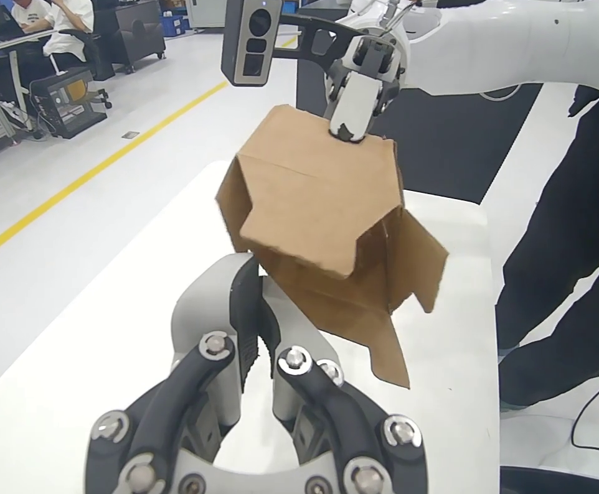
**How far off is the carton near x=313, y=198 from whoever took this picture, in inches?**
5.3 in

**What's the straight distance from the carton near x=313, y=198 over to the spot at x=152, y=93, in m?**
3.671 m

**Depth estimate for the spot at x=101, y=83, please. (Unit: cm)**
336.2 cm

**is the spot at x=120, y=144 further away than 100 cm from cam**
yes

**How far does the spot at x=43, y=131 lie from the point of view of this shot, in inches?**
91.9 in

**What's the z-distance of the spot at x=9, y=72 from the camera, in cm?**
208.1 cm

